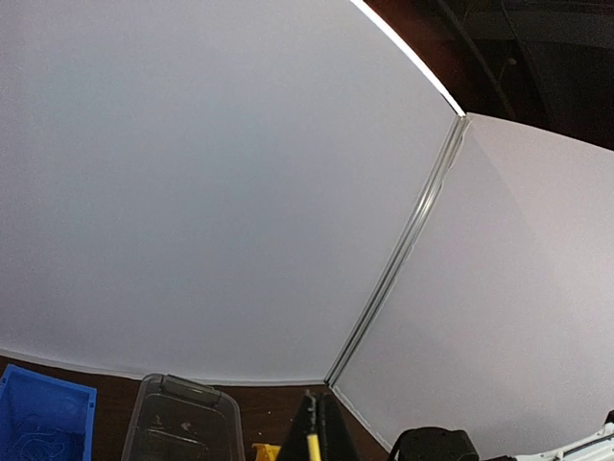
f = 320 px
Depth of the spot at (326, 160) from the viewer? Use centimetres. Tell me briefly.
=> The z-distance from the camera to the spot at (326, 160) is 70.1cm.
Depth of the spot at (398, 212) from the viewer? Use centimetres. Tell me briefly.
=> The z-distance from the camera to the spot at (398, 212) is 89.5cm.
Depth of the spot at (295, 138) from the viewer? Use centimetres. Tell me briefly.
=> The z-distance from the camera to the spot at (295, 138) is 64.0cm.
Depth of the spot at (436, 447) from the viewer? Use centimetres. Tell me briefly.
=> The z-distance from the camera to the spot at (436, 447) is 22.7cm.
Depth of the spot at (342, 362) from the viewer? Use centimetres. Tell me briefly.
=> The z-distance from the camera to the spot at (342, 362) is 98.0cm.
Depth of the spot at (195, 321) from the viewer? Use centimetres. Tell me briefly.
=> The z-distance from the camera to the spot at (195, 321) is 66.3cm.
